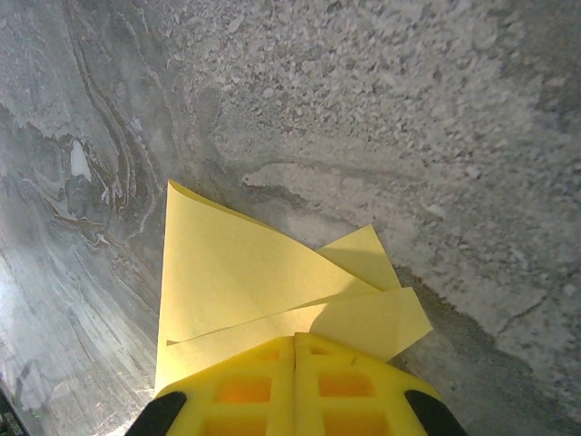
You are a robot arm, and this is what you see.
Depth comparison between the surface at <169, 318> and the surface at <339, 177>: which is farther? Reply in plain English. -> The surface at <169, 318> is further.
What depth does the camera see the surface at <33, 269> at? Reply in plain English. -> Depth: 9.6 inches.
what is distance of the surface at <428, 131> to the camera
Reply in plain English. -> Its depth is about 2.6 inches.
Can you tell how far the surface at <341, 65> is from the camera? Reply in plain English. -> That's 2.9 inches.
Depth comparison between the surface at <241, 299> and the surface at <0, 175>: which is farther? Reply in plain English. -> Looks like the surface at <0, 175>.
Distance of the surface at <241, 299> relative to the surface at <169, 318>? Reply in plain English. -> Looks like 1.6 inches.
